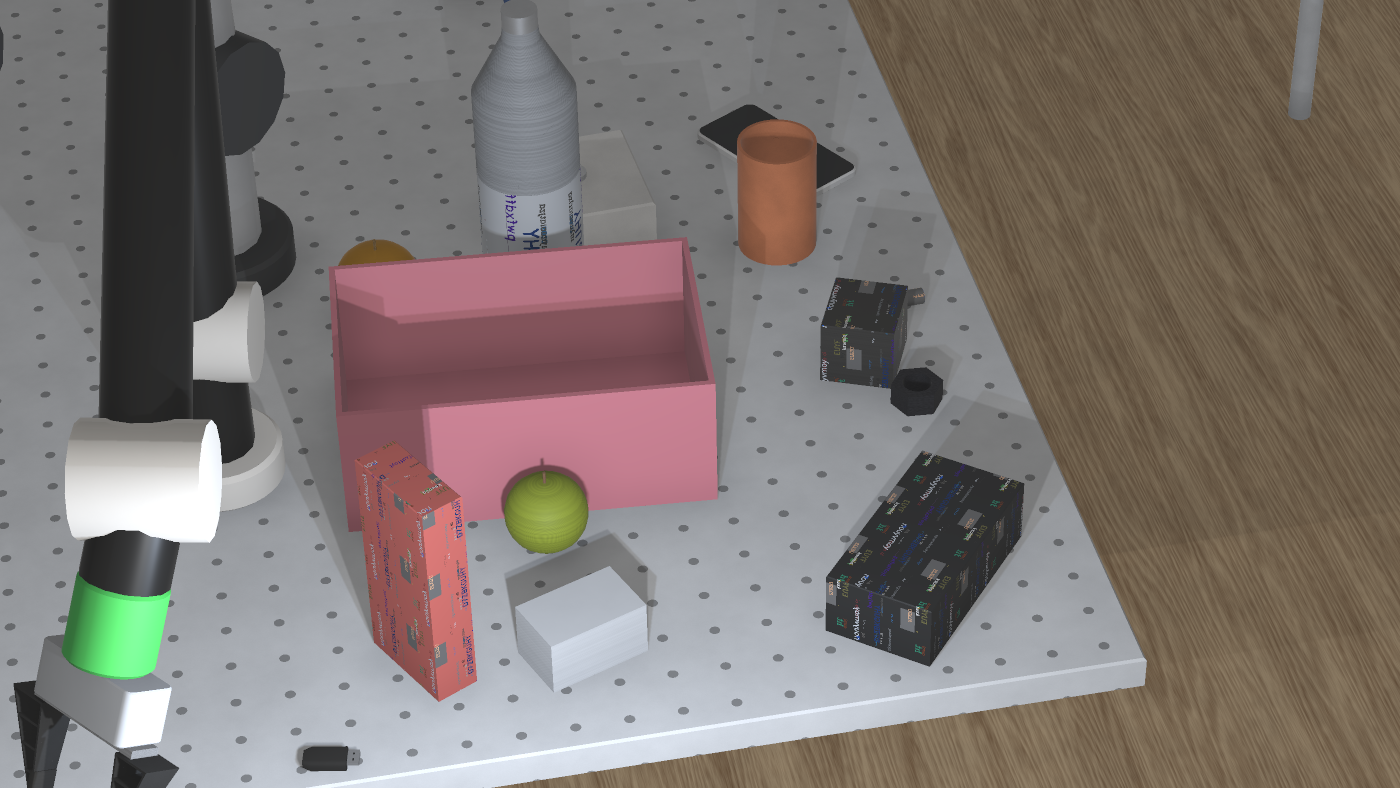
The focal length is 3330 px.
In camera coordinates, the block at <581, 629> has a depth of 2.52 m.
Of the two, the point at <1152, 323> and the plug at <330, 758>, the farther is the point at <1152, 323>.
The photo places the point at <720, 603> at a depth of 2.61 m.
Relative to the camera, the point at <1294, 97> sits at a depth of 4.18 m.
From where the picture was taken, the point at <620, 423> is about 2.65 m away.
